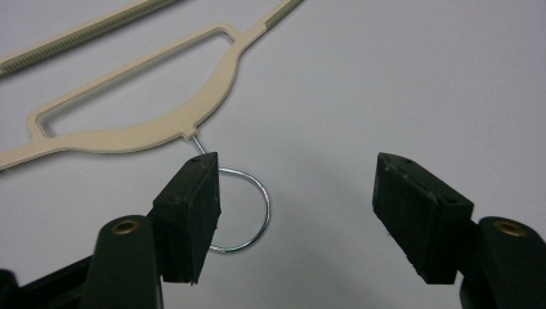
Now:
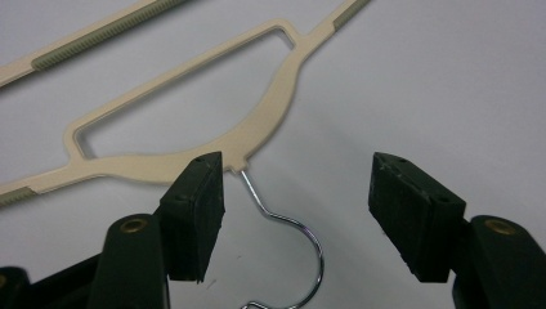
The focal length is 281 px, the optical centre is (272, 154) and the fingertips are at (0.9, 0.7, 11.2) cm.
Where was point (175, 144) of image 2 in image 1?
[132, 121]
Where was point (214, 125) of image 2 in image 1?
[167, 104]
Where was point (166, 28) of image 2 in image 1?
[125, 36]
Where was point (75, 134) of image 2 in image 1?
[38, 118]
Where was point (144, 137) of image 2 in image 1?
[104, 117]
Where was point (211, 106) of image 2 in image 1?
[164, 90]
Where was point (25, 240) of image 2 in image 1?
out of view
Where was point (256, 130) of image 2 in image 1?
[204, 104]
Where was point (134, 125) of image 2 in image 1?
[94, 109]
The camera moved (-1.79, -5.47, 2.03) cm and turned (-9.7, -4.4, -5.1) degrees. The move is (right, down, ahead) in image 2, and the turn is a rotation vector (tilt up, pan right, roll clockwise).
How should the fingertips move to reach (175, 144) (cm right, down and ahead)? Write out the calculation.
In image 1: (132, 121)
Lens distortion: small
Corrected for the turn = (132, 121) rotated by (9.7, 4.4, 5.1) degrees = (159, 62)
Parallax in y = 62 − 144 = -82 px
Pixels from centre = 62 − 154 = -92 px
Depth = (focal length × move down − pixels from centre × move ahead) / parallax = (281 × (-5.47) − (-92) × 2.03) / (-82) = (-1537.07 − (-186.76)) / (-82) = -1350.31 / (-82) = 16.5 cm
Right of the camera = (x − centre x) × depth / focal length = (175 − 272) × 16.5 / 281 = -5.7 cm
Down from the camera = (y − centre y) × depth / focal length = (144 − 154) × 16.5 / 281 = -0.6 cm
Offset = (right, down, depth) − fingertips = (-5.7, -0.6, 16.5) − (0.9, 0.7, 11.2) = (-6.6, -1.3, 5.3) cm
Would the fingertips close on that exact spot? no
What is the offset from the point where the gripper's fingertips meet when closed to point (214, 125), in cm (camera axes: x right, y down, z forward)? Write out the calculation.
In image 1: (167, 104)
Lens distortion: small
Corrected for the turn = (167, 104) rotated by (9.7, 4.4, 5.1) degrees = (194, 46)
Parallax in y = 46 − 125 = -79 px
Pixels from centre = 46 − 154 = -108 px
Depth = (focal length × move down − pixels from centre × move ahead) / parallax = (281 × (-5.47) − (-108) × 2.03) / (-79) = (-1537.07 − (-219.24)) / (-79) = -1317.83 / (-79) = 16.7 cm
Right of the camera = (x − centre x) × depth / focal length = (214 − 272) × 16.7 / 281 = -3.4 cm
Down from the camera = (y − centre y) × depth / focal length = (125 − 154) × 16.7 / 281 = -1.7 cm
Offset = (right, down, depth) − fingertips = (-3.4, -1.7, 16.7) − (0.9, 0.7, 11.2) = (-4.3, -2.4, 5.5) cm
Would the fingertips close on that exact spot? no
